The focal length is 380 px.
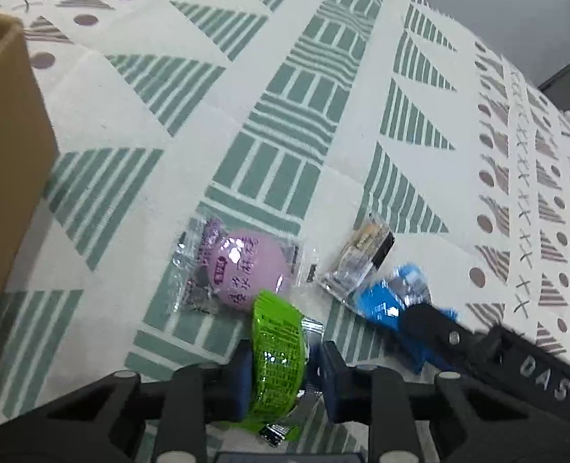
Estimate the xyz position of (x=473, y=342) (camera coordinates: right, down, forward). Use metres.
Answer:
(0.076, 0.044, 0.136)

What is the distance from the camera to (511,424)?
60 mm

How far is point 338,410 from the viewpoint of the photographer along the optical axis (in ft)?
0.31

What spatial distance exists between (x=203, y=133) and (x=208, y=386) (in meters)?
0.15

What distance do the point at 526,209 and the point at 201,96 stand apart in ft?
0.94

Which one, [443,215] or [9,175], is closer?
[9,175]

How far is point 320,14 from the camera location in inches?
11.50

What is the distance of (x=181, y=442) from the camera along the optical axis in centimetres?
6.2

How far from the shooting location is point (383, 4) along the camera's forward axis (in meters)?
0.34

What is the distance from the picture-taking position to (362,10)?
1.043 ft

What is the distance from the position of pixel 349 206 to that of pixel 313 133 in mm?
52

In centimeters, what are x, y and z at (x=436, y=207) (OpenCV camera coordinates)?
(10.5, -1.8, 24.8)

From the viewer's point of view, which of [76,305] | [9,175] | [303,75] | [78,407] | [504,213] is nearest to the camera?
[78,407]

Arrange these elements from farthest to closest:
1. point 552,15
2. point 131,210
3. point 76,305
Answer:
point 552,15, point 131,210, point 76,305

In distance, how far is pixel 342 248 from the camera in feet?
0.68

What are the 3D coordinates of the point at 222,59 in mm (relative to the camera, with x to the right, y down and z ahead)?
(-41, -114, 231)

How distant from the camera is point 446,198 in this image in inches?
10.05

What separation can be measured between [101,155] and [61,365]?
103mm

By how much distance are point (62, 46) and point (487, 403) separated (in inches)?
10.73

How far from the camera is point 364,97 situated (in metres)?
0.26

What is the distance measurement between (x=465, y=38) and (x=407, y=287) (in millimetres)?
358

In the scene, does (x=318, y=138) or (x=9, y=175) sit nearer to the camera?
(x=9, y=175)

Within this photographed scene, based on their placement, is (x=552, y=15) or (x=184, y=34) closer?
(x=184, y=34)
